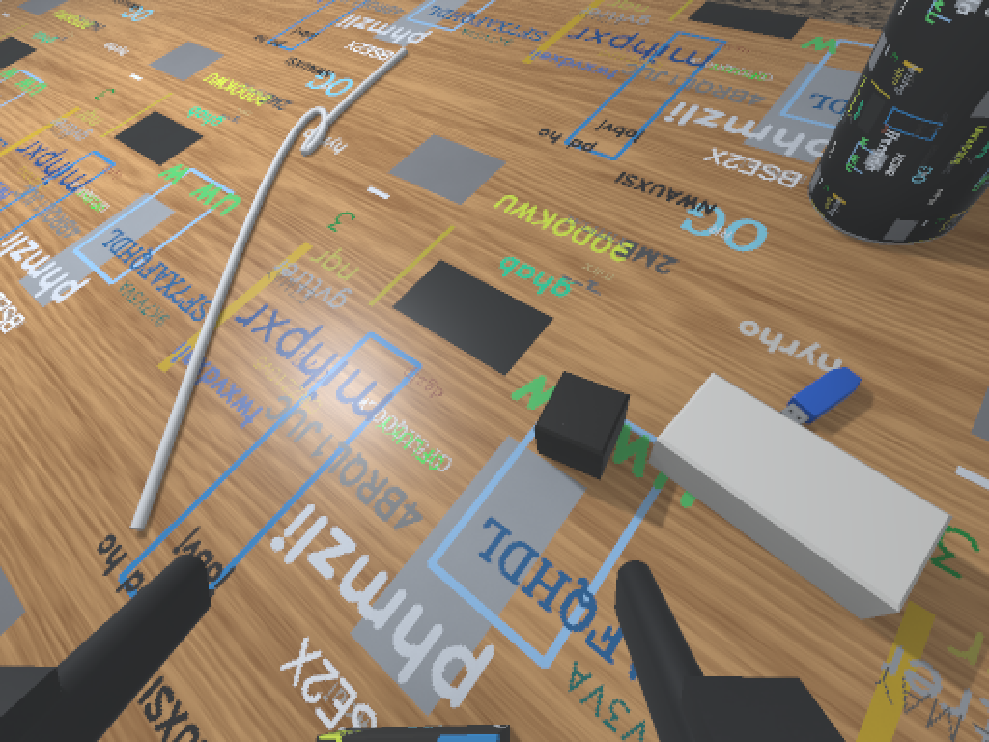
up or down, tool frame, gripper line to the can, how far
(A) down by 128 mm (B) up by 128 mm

B

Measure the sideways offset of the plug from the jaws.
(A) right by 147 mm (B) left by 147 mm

A

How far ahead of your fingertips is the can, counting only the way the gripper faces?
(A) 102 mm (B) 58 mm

A

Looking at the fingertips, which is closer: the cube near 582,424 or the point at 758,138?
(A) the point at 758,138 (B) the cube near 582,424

B

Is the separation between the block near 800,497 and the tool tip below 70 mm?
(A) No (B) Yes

A

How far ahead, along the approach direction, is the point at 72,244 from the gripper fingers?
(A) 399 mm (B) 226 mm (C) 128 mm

B

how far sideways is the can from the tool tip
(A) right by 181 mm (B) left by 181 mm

A

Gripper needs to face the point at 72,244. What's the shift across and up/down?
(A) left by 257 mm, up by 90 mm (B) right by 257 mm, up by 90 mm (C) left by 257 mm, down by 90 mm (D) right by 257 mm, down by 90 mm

A

